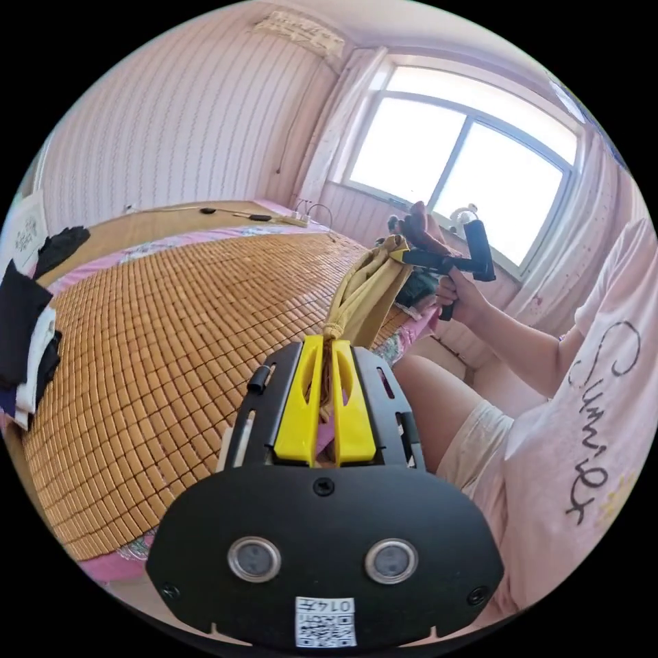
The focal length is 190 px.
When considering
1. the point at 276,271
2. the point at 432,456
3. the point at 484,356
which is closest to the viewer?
the point at 432,456

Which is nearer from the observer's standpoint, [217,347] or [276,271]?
[217,347]

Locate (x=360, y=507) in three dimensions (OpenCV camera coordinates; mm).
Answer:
(8, 48, 40)

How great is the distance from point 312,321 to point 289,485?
0.571m

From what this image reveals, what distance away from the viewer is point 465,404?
38.4 cm

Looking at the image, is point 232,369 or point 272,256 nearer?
point 232,369

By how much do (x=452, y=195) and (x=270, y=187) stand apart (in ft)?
6.942

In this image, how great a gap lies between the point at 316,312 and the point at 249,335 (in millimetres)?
246

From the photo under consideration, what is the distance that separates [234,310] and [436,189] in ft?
7.313

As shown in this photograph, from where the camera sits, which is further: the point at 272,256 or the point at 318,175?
the point at 318,175

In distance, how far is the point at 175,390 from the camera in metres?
0.317

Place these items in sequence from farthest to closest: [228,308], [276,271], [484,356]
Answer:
[484,356], [276,271], [228,308]

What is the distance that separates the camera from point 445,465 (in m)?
0.324

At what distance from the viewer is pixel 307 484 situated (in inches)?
1.81

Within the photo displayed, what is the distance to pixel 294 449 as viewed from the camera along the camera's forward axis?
6.1cm

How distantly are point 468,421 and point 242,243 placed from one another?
3.841 feet

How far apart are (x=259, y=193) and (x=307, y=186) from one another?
0.599 metres

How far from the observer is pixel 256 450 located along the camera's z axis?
0.059 meters

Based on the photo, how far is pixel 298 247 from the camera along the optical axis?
1.043 m

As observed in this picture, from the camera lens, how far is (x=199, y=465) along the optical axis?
24.6 cm

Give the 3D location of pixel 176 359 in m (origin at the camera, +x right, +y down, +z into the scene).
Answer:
(-0.368, 0.057, 0.364)

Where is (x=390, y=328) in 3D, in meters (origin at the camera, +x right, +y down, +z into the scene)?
(0.222, -0.025, 0.724)

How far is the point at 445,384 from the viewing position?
446 millimetres
